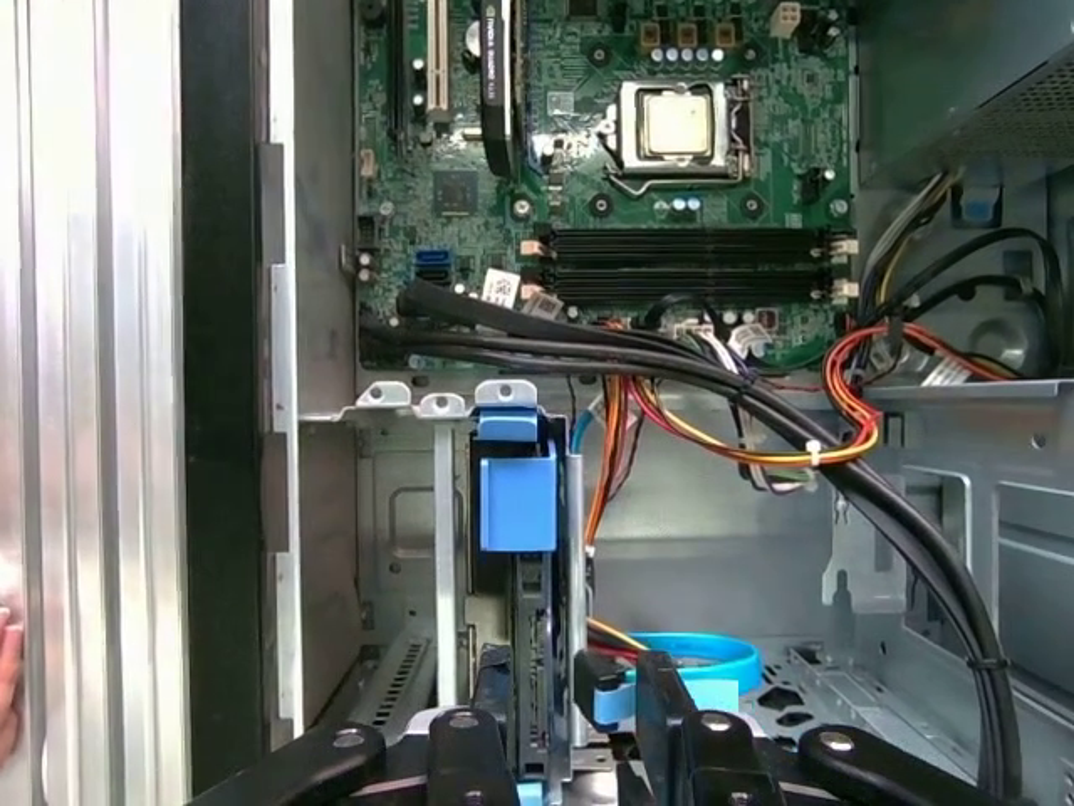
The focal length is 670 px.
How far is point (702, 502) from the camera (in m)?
0.35
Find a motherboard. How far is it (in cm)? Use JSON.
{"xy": [579, 160], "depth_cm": 32.7}
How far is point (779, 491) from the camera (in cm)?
29.8
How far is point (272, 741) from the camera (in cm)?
17.4
